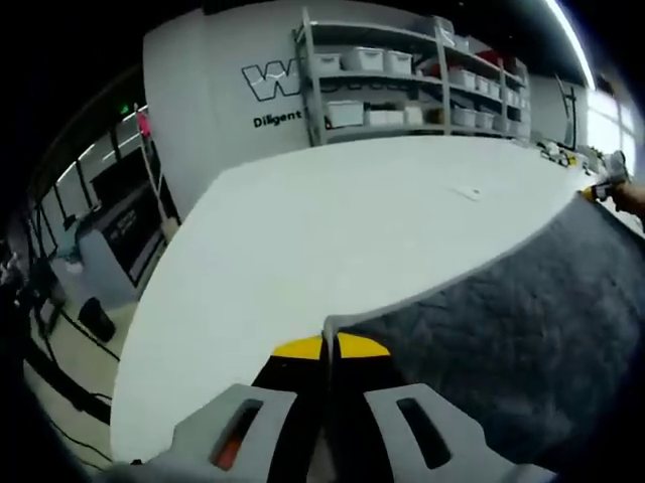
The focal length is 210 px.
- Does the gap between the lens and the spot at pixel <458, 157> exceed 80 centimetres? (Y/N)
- N
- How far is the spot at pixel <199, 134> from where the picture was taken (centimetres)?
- The camera is 164.9 centimetres from the spot at pixel <199, 134>.
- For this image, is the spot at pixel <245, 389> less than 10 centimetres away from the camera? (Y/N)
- Y
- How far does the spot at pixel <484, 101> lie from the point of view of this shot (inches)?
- 91.3 inches, roughly.
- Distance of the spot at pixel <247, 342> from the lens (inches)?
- Looks like 5.1 inches.
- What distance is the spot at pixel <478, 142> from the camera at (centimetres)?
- 72.6 centimetres from the camera.
